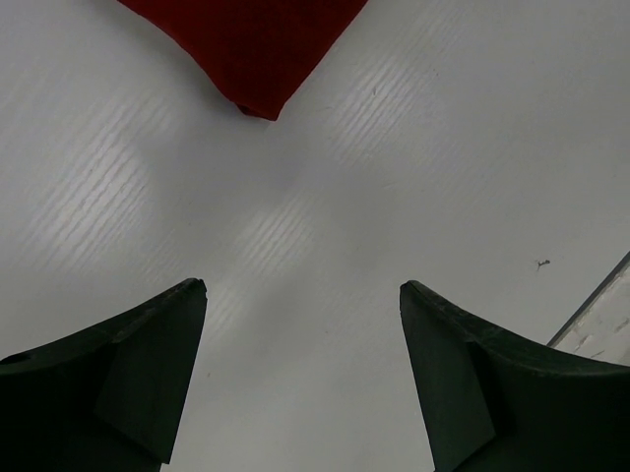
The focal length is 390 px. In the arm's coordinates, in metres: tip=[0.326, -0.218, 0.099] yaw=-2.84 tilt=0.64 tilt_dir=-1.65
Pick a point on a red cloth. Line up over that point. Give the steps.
Red cloth: at (257, 48)
Spot straight below the gripper: (269, 228)
Offset right in the image ~ -0.004 m
Offset up in the image ~ 0.094 m
Image right, in the arm's axes = (cos(yaw), sin(yaw)) = (cos(-2.84), sin(-2.84)) = (-0.955, -0.297)
Image up, in the arm's axes = (-sin(yaw), cos(yaw)) = (0.297, -0.955)
Move = offset right * image right + offset up * image up = -0.004 * (-0.955, -0.297) + 0.094 * (0.297, -0.955) = (0.032, -0.089) m
New position = tip + move = (0.326, -0.218) + (0.032, -0.089) = (0.358, -0.307) m
Length of the move = sqrt(0.032**2 + (-0.089)**2) = 0.095 m
Already lined up (within 0.02 m)? 0.095 >= 0.02, so no
